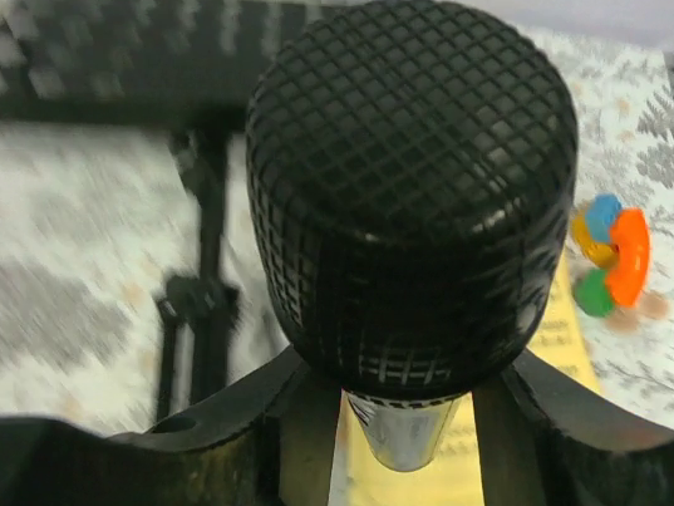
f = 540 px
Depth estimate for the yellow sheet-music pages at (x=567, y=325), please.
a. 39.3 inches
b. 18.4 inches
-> b. 18.4 inches
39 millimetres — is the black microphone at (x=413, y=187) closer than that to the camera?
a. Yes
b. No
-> b. No
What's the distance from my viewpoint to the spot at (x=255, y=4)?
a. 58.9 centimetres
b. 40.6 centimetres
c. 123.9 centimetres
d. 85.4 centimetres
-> a. 58.9 centimetres
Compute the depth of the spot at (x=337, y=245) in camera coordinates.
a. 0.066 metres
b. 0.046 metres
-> a. 0.066 metres
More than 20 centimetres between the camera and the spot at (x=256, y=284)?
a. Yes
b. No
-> a. Yes
